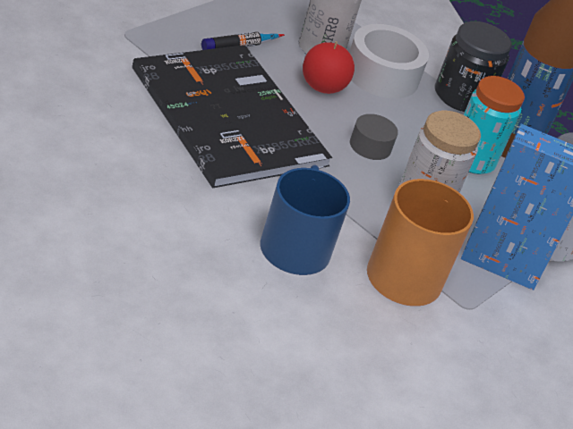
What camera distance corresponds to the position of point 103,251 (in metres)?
1.247

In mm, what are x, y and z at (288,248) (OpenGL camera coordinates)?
(2, -37, -1265)

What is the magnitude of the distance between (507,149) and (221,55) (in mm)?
390

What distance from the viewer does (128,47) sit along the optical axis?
153.0cm

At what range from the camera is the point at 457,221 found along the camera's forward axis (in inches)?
50.61

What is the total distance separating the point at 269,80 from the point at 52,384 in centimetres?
56.6

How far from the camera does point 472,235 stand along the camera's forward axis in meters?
1.337

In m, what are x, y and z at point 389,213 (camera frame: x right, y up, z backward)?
(0.110, 0.001, -1.252)

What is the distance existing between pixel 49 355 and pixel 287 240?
0.932 ft

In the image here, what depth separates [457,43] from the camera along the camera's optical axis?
60.86 inches

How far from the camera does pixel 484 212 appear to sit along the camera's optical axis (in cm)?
131.3

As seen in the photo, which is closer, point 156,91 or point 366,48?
point 156,91

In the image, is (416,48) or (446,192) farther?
(416,48)

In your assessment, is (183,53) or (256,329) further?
(183,53)

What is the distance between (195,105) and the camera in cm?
144.3

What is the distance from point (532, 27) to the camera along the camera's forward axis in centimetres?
143.8

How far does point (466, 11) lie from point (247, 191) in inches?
81.62
